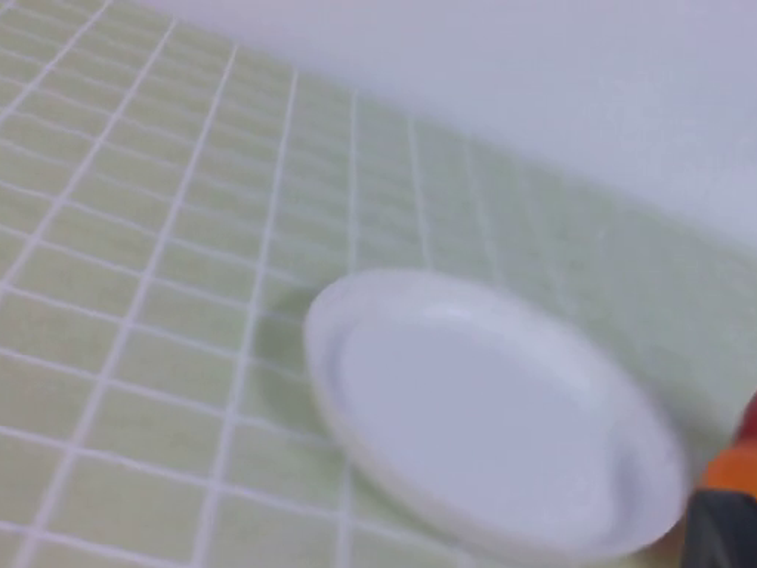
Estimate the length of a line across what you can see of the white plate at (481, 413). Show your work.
Real size ≈ 17.9 cm
Edge pixels: (306, 324), (675, 518)
Size in the image = √((675 - 306)² + (518 - 324)²) = 417 px
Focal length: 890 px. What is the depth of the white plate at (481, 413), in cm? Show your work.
Depth = focal length × real size / size in the image = 890 × 17.9 / 417 = 38.2 cm
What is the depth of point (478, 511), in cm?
35.6
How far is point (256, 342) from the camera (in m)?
0.39
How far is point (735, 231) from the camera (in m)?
0.82
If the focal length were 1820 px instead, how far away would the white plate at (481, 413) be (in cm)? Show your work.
Depth = focal length × real size / size in the image = 1820 × 17.9 / 417 = 78.1 cm
